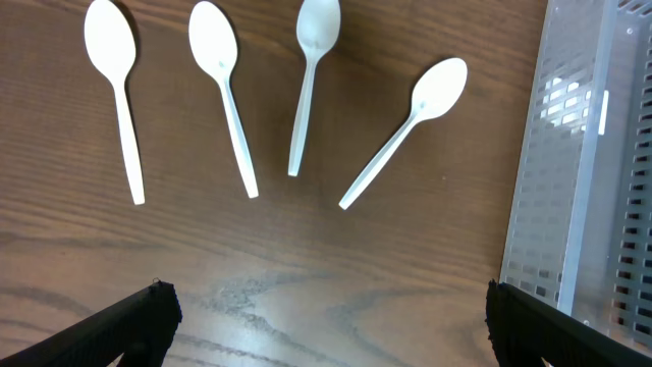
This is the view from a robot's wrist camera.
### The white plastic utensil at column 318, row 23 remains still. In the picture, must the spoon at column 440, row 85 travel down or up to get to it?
Up

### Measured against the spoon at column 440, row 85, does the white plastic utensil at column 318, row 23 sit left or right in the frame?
Left

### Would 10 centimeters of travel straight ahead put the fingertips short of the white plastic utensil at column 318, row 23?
Yes

